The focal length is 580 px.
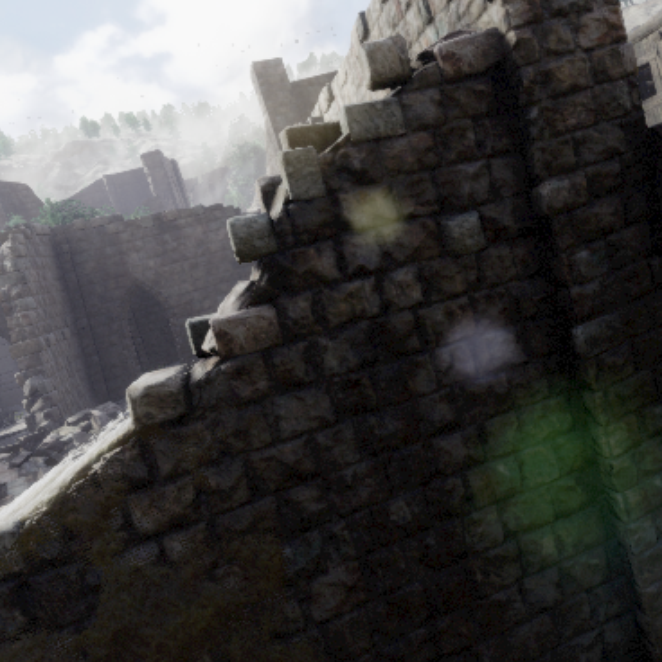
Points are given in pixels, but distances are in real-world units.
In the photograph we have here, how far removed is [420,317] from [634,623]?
13.4 ft

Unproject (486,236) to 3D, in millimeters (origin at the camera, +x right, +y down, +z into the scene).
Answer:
(1537, -935, 5434)

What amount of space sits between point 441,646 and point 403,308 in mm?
3256

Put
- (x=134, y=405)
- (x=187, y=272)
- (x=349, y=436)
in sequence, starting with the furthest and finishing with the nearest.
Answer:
1. (x=187, y=272)
2. (x=349, y=436)
3. (x=134, y=405)

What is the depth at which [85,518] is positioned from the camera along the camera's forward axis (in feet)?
16.9

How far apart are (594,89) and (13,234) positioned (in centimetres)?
1898

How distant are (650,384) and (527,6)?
393 cm

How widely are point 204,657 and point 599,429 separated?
162 inches

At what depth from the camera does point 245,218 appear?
508cm

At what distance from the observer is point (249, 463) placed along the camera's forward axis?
5.33 meters

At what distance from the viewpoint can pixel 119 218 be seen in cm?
2409

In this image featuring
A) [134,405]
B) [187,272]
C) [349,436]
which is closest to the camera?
[134,405]

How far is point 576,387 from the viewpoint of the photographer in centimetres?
571

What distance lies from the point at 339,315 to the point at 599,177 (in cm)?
289

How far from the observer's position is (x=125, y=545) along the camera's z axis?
5.21m

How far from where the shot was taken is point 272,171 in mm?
29662

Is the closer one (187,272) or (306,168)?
(306,168)

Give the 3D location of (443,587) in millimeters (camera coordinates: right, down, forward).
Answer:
(1115, 2436, 5701)

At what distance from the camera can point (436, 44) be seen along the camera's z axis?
208 inches

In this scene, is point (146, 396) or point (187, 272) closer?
point (146, 396)

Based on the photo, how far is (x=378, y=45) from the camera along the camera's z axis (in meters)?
5.07

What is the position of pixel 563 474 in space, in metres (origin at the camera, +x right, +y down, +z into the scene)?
(2.41, 1.46, 5.79)

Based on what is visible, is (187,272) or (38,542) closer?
(38,542)
